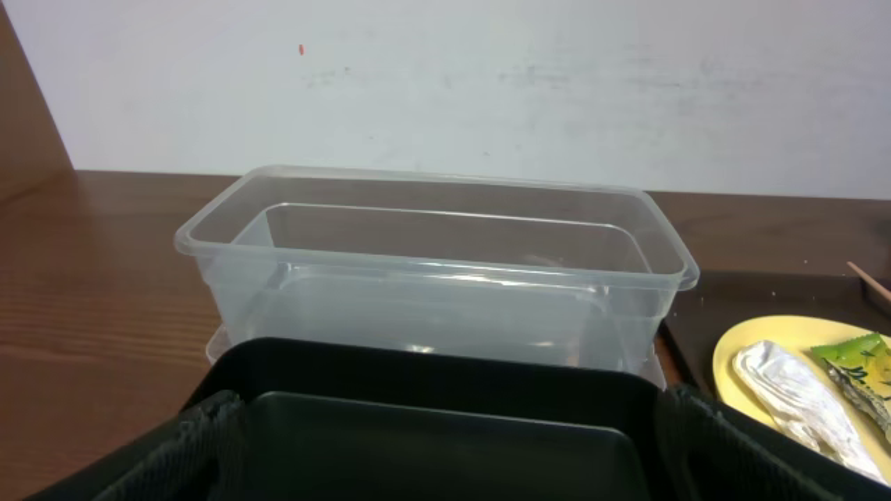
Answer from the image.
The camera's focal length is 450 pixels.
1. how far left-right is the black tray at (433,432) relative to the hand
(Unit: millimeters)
left: 9 mm
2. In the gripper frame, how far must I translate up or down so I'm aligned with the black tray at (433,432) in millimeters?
down: 149 mm
